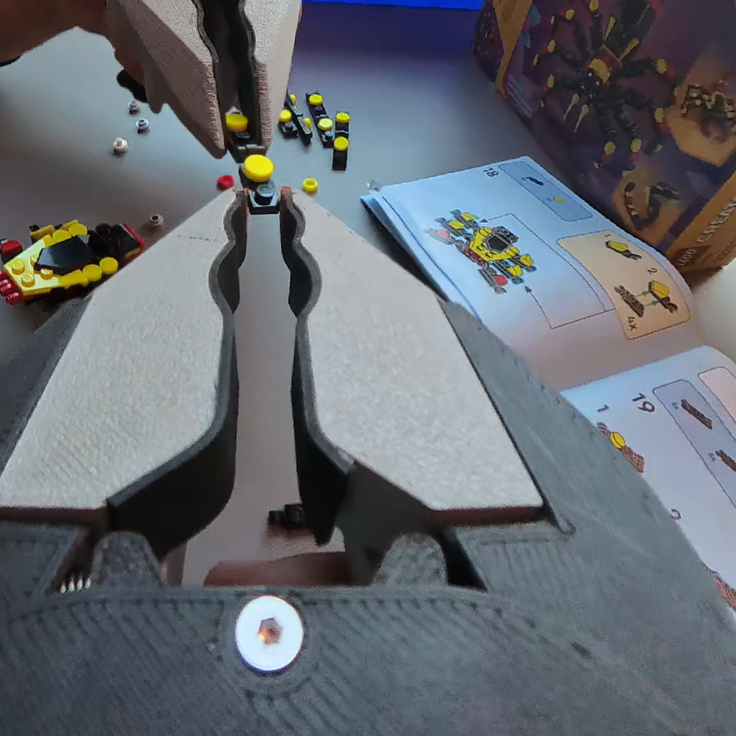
Estimate the distance from the camera to the spot at pixel x=628, y=409. Round it.
Answer: 25 cm
Estimate the distance from the camera to the spot at pixel x=704, y=273. Round it.
Answer: 30 cm
Estimate the distance from the camera to the spot at pixel x=579, y=155. Round it.
Answer: 30 cm
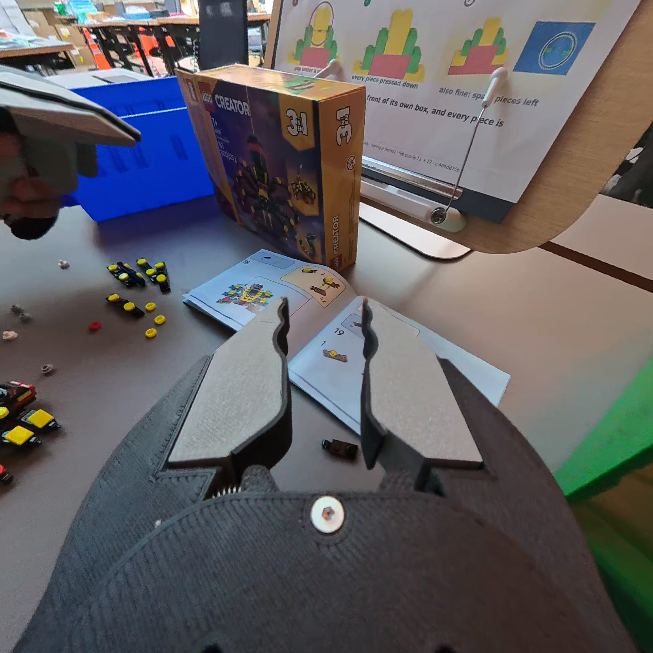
Estimate the distance from the camera to the spot at pixel x=41, y=170. Round it.
Answer: 21 cm
Estimate the distance from the camera to the spot at pixel x=485, y=322. Round it.
Answer: 23 cm
Estimate the distance from the camera to the spot at pixel x=496, y=234. Round it.
Answer: 20 cm
